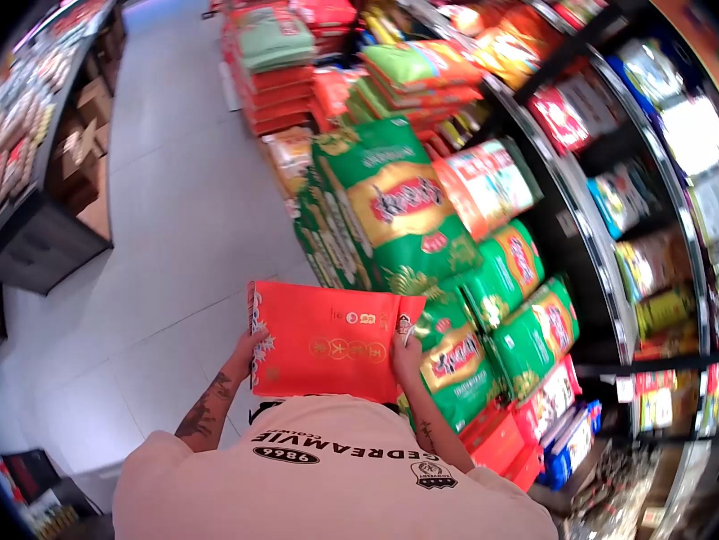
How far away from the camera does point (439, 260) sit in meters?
0.811

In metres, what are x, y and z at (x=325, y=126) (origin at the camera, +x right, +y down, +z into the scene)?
(-0.196, -0.816, 1.417)

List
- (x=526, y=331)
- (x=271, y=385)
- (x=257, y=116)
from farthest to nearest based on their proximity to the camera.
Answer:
1. (x=257, y=116)
2. (x=526, y=331)
3. (x=271, y=385)

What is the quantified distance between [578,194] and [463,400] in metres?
0.989

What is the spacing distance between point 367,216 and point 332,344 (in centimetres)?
41.0

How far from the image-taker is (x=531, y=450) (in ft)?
2.923

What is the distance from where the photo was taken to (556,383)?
1008 millimetres

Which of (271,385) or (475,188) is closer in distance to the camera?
(271,385)

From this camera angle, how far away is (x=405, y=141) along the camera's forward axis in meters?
0.871

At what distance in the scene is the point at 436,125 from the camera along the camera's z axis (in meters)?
1.267

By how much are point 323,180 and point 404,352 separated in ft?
2.144

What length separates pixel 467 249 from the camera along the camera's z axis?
0.835 meters

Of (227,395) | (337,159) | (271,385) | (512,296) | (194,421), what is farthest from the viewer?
(512,296)

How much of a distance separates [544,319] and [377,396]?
952mm

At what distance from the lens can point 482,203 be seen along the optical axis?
1.021m

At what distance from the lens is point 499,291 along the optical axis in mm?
1134

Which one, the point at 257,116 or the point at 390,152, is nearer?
the point at 390,152

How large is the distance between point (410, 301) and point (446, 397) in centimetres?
69.6

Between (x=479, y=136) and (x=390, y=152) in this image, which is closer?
(x=390, y=152)

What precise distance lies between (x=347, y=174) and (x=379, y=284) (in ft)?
1.152

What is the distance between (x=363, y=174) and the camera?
0.805 metres

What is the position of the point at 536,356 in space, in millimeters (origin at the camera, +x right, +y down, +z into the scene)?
(778, 381, 993)

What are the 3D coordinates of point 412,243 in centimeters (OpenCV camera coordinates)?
(15.6, -7.8, 79.8)
